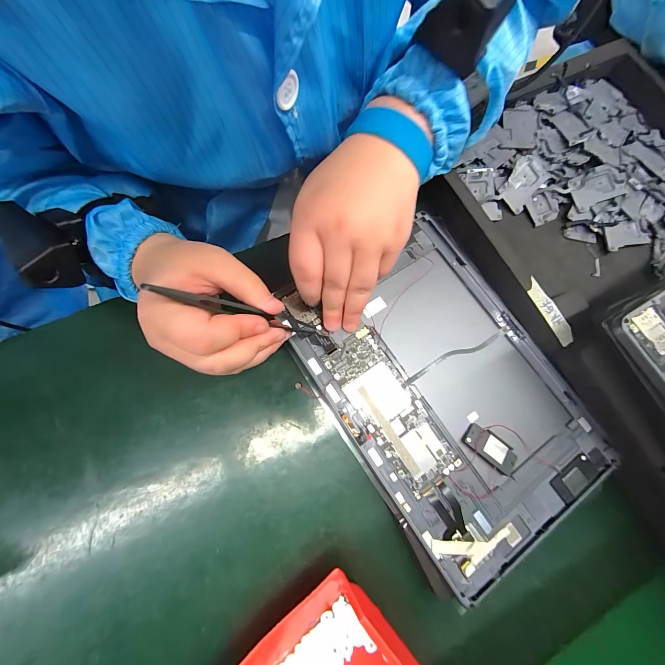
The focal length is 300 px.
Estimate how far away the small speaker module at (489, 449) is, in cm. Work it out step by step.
Opposite edges: (466, 429), (514, 467)
True size ≈ 4.6 cm
Apparent size = √((514 − 466)² + (467 − 429)²) = 61 px
Distance = focal length × true size ÷ apparent size = 300 × 4.6 ÷ 61 = 22.6 cm
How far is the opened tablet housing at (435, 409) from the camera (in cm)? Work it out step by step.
Opposite edges: (294, 339), (490, 589)
True size ≈ 25.2 cm
Apparent size = √((490 − 294)² + (589 − 339)²) = 318 px
Distance = focal length × true size ÷ apparent size = 300 × 25.2 ÷ 318 = 23.8 cm
